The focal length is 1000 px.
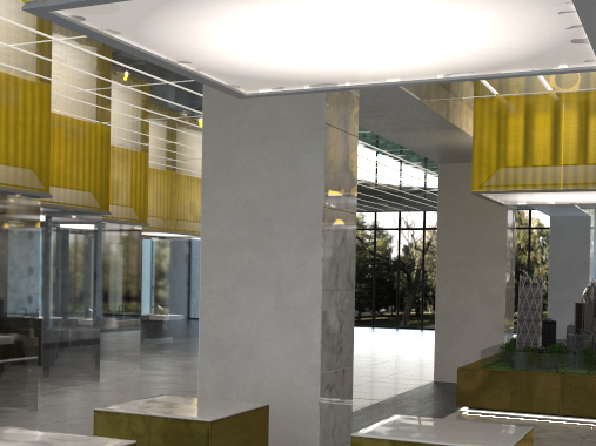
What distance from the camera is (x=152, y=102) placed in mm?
19809

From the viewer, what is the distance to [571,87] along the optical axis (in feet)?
62.0

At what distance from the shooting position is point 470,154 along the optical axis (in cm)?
2403

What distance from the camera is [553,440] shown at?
660 inches

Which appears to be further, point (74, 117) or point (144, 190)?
point (144, 190)

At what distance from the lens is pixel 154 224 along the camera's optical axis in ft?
104

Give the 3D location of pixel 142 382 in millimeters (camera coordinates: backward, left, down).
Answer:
(-22826, 3560, 3669)

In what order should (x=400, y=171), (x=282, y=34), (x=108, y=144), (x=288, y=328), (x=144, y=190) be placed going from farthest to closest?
(x=400, y=171), (x=144, y=190), (x=108, y=144), (x=288, y=328), (x=282, y=34)

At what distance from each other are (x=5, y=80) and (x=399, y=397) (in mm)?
10771

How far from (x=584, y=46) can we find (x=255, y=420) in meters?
4.96

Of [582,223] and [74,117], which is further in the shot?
[582,223]

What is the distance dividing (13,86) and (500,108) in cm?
891

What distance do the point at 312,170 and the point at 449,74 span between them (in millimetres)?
4149

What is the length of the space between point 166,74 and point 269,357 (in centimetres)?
647

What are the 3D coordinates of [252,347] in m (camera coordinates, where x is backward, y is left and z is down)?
(-12.56, 0.58, 1.56)

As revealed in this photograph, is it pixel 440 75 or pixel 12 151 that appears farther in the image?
pixel 12 151

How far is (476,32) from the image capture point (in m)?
7.04

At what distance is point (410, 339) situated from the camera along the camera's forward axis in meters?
42.9

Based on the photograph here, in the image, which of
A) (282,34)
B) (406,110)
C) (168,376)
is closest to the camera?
(282,34)

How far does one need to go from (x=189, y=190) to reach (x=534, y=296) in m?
15.1

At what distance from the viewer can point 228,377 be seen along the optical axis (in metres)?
12.6

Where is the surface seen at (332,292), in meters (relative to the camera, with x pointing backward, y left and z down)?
(-12.68, -0.39, 0.87)

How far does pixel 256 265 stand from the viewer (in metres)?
12.6
